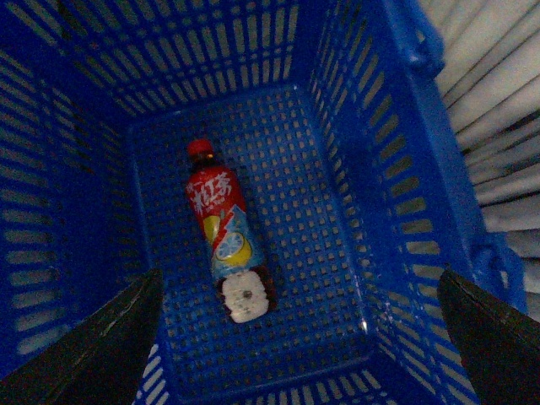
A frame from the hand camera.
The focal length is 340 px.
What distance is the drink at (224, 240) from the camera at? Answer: 14.6 in, roughly.
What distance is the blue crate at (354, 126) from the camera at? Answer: 12.5 in, roughly.
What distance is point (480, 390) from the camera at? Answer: 3.3 in, roughly.
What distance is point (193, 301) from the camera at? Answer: 16.5 in, roughly.
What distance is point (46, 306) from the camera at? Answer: 10.4 in, roughly.
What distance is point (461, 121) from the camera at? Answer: 13.3 in, roughly.
